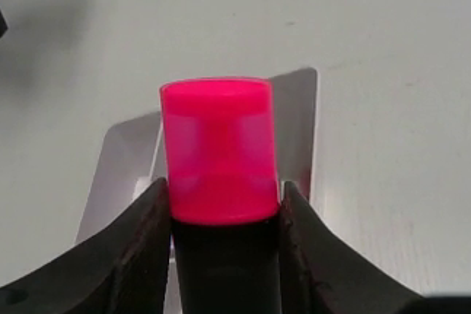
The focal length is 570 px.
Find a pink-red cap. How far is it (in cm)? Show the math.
Position in the image: (216, 119)
Opposite edges: (215, 79), (225, 224)
Span in pixels = √((225 - 215)² + (224 - 79)²) = 145 px
Real span ≈ 3.3 cm
Depth = focal length × real span / span in pixels = 570 × 3.3 / 145 = 13.0 cm
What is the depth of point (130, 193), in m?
0.417
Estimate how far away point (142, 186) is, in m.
0.422
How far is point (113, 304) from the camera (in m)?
0.085
